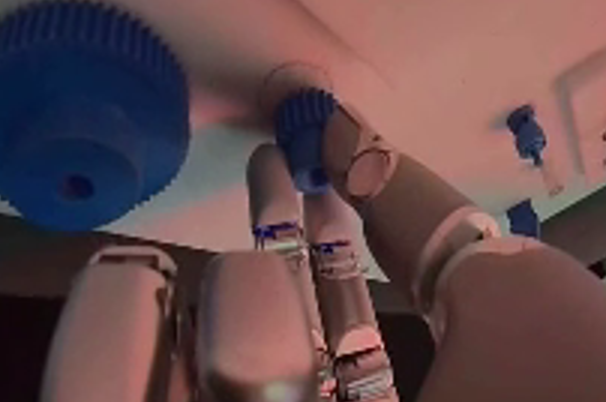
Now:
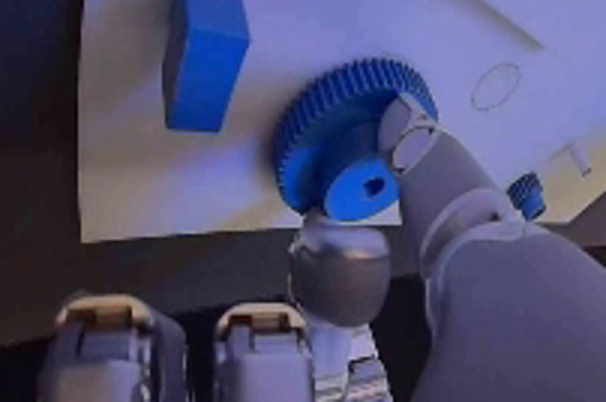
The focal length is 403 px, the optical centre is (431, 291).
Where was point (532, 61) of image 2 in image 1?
[348, 73]
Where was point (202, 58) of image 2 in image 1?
moved
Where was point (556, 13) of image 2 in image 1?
out of view
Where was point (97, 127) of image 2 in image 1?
out of view
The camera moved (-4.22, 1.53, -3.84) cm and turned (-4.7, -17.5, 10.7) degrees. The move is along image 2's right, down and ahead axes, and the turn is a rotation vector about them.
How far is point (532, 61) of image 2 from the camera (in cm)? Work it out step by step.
In image 1: (348, 73)
Lens distortion: too large to triangulate
Estimated depth ≈ 15.2 cm
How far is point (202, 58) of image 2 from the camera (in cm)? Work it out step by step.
In image 1: it moved, so can't triangulate
Estimated depth ≈ 6.2 cm
